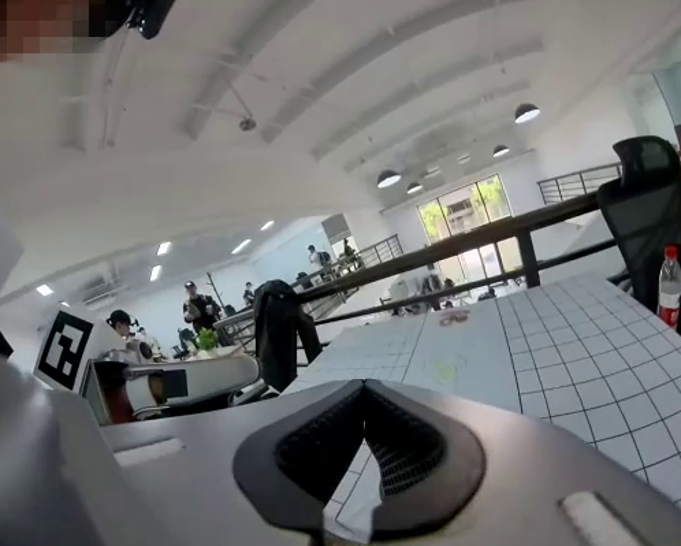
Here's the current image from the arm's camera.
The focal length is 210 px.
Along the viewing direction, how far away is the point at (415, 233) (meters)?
6.28
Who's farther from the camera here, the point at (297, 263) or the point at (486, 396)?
point at (297, 263)
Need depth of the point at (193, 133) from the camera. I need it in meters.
2.24
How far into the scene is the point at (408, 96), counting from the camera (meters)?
3.01
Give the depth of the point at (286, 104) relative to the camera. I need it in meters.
2.68
